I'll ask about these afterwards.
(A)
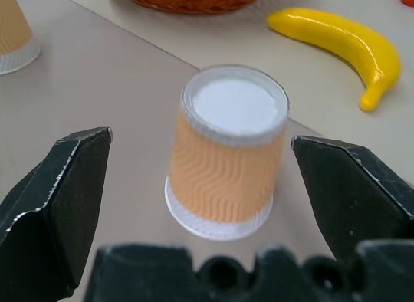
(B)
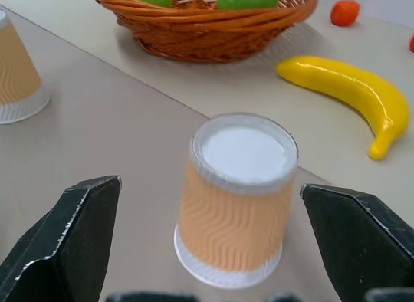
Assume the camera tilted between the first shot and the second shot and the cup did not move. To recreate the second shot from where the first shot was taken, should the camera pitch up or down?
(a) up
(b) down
a
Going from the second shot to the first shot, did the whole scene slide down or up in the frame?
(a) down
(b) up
b
